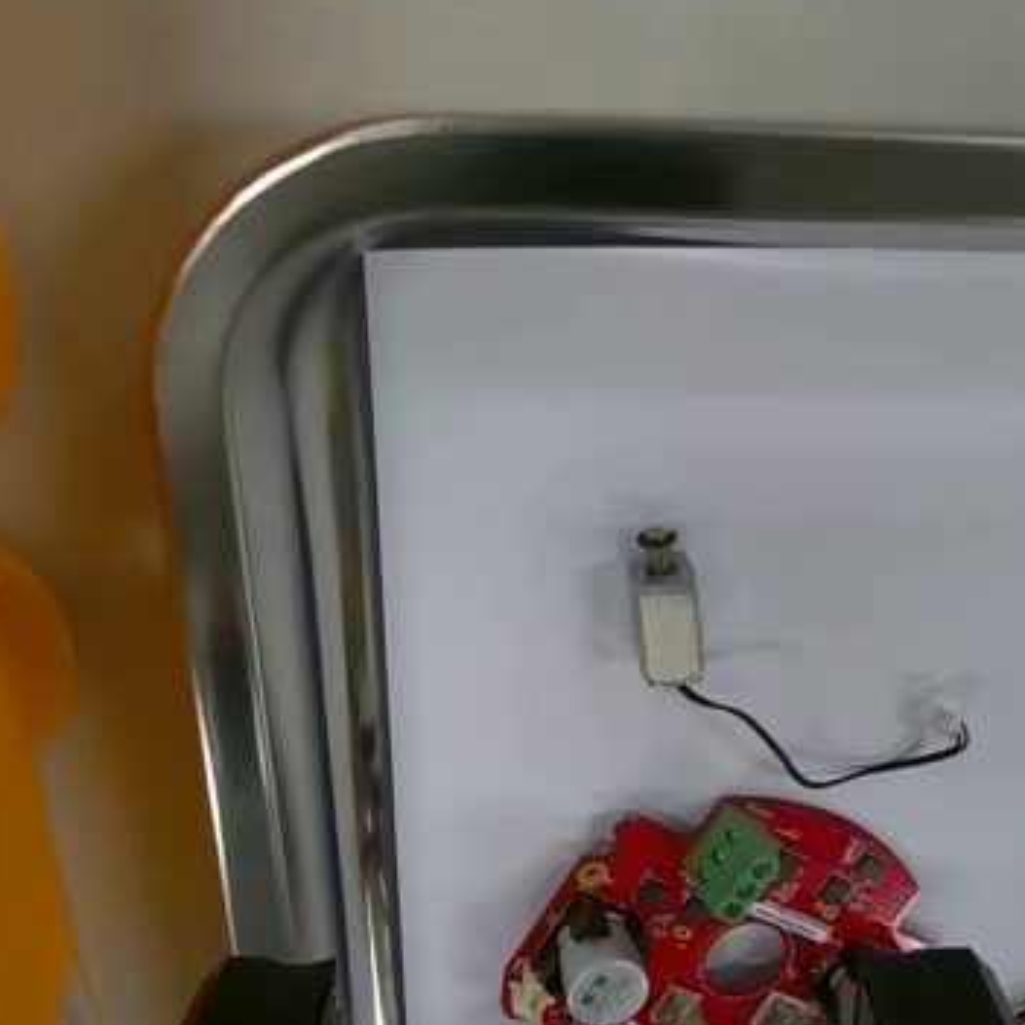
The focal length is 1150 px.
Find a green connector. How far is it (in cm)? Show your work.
Pixel: (734, 862)
Endpoints: (700, 832), (764, 896)
Size in pixels = sqrt((764 - 700)^2 + (896 - 832)^2) = 91 px
Physical size: about 1.8 cm
Distance = focal length * physical size / size in pixels = 1150 * 1.8 / 91 = 22.7 cm
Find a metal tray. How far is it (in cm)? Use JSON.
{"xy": [261, 354], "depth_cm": 15.7}
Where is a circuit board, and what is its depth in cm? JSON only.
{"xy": [740, 938], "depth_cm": 24.0}
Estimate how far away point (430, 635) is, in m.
0.204
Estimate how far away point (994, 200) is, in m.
0.150
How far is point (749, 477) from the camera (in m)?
0.197
